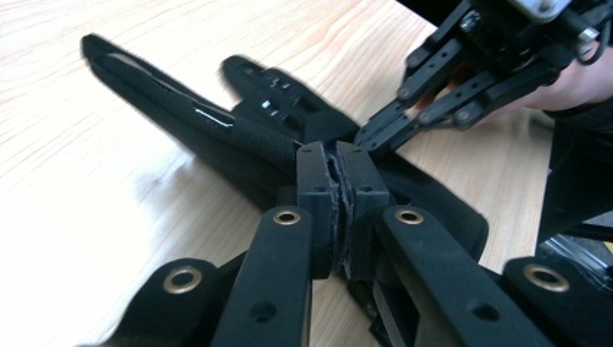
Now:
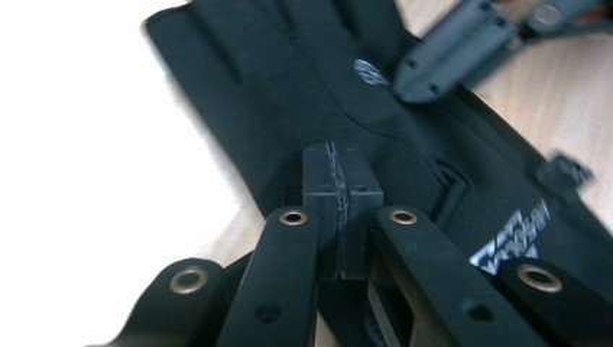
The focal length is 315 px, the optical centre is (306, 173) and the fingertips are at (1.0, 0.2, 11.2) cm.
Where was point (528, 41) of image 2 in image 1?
[422, 128]
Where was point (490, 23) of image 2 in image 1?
[401, 117]
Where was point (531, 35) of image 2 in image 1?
[422, 125]
